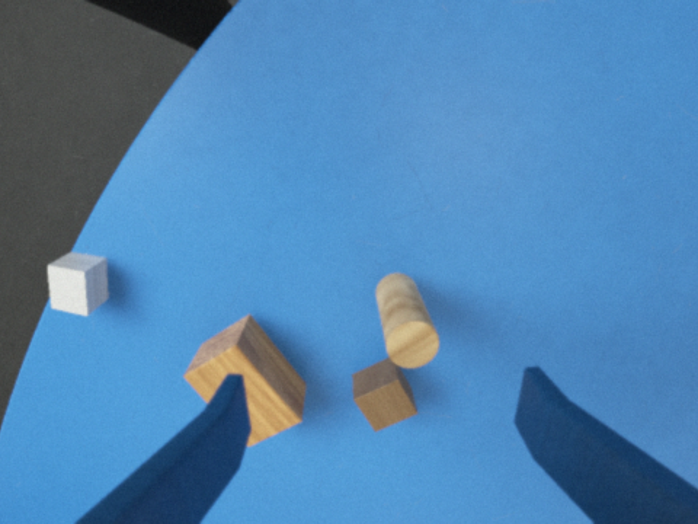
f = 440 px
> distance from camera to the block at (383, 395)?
Somewhere near 0.226 m.
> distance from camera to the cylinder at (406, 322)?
Somewhere near 0.176 m.
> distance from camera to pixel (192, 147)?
Somewhere near 0.211 m.
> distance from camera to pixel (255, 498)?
Somewhere near 0.286 m.
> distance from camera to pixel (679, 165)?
Somewhere near 0.215 m.
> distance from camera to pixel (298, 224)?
Somewhere near 0.224 m.
